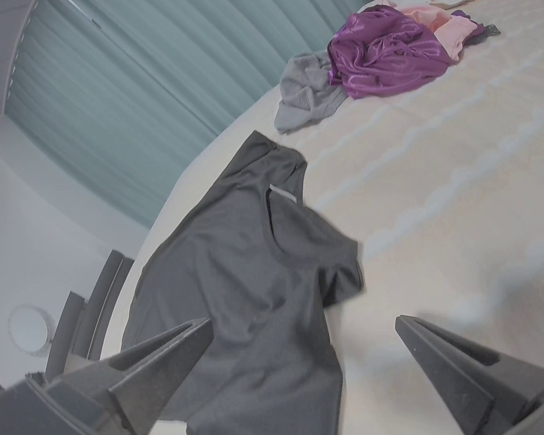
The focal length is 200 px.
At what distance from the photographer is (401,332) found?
0.077 metres

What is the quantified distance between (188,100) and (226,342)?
5.777 ft

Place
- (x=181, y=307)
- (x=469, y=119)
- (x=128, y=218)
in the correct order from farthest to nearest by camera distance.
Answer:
(x=128, y=218)
(x=181, y=307)
(x=469, y=119)

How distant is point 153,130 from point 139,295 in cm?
165.8

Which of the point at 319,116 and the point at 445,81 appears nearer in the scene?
the point at 445,81

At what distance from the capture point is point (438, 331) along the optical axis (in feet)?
0.191

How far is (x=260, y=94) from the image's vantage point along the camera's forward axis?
1.412 metres

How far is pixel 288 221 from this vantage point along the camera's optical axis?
21.7 cm

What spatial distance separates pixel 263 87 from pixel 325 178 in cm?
148.4

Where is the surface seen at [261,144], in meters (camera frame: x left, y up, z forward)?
(0.021, 0.140, 0.376)

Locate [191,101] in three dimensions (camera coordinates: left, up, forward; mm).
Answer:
(664, 922, 1448)

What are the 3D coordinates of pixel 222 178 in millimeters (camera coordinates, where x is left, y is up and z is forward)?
(107, 82, 426)

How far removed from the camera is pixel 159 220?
0.993 metres

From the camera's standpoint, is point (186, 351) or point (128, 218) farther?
point (128, 218)

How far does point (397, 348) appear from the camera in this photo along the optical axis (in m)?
0.090

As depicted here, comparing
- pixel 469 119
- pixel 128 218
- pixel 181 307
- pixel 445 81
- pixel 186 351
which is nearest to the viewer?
pixel 186 351

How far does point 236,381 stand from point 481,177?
256 millimetres

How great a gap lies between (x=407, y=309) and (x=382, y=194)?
0.323 ft

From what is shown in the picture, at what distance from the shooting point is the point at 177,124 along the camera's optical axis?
5.188ft

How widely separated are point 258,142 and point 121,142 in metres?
2.043

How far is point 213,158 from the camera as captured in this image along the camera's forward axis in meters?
0.853

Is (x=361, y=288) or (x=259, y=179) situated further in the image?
(x=259, y=179)

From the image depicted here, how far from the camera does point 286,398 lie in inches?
4.24
